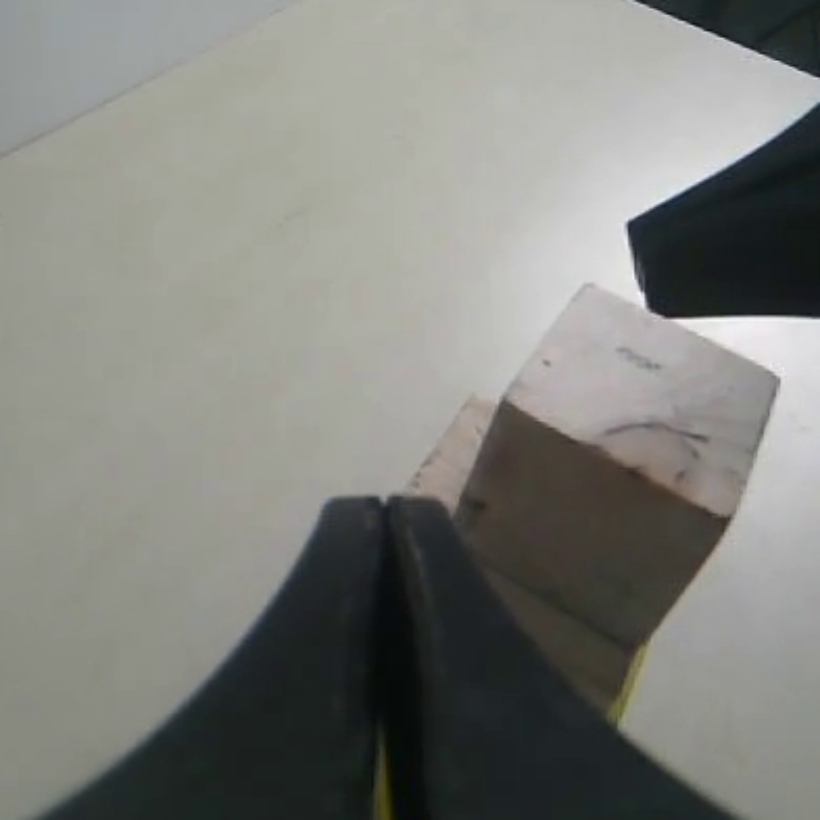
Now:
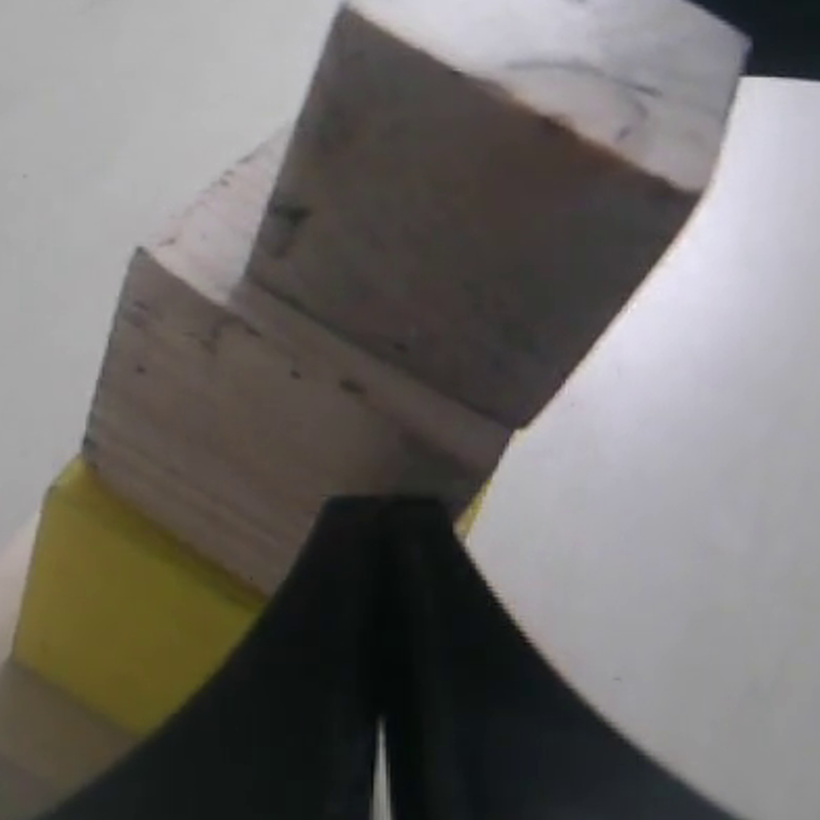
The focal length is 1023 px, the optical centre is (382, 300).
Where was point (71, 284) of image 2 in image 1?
[279, 469]
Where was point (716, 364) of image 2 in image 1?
out of view
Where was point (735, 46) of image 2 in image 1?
[767, 389]
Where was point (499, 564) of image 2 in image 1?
[657, 720]
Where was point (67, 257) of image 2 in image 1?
[275, 446]
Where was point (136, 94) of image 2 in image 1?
[323, 297]
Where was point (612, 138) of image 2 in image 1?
[673, 481]
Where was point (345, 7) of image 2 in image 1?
[505, 400]
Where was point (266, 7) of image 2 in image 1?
[426, 207]
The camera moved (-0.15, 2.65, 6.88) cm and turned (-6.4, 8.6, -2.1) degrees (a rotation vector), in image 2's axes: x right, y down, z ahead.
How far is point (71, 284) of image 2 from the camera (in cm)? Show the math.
Match in image 1: (279, 469)
Lens distortion: small
Corrected for the turn = (279, 469) rotated by (6.4, -8.6, 2.1) degrees = (118, 349)
Shift in y = 349 - 284 = 65 px
Pixels from centre = 349 - 300 = 49 px
Depth = (focal length * move down - pixels from centre * move ahead) / shift = (1023 * 2.65 - 49 * 6.88) / 65 = (2710.95 - 337.12) / 65 = 2373.83 / 65 = 36.5 cm
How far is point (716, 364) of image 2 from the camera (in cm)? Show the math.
Match in image 1: out of view, so can't triangulate
Depth ~ 45.1 cm
